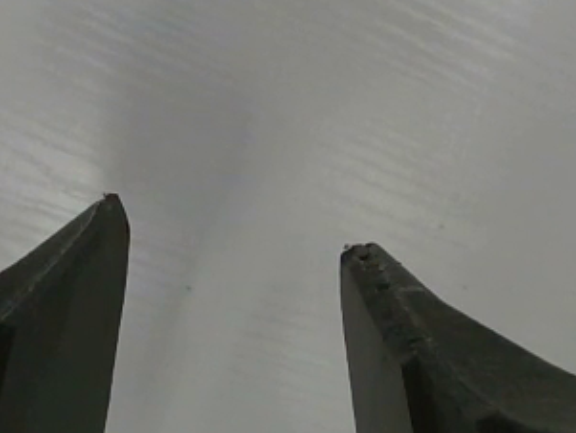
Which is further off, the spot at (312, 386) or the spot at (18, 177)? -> I think the spot at (312, 386).
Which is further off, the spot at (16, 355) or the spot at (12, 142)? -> I think the spot at (12, 142).
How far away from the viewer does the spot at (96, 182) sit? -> Its depth is about 207 millimetres.
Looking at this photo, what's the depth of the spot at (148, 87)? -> Around 201 millimetres.
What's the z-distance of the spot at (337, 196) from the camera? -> Depth: 217 millimetres.
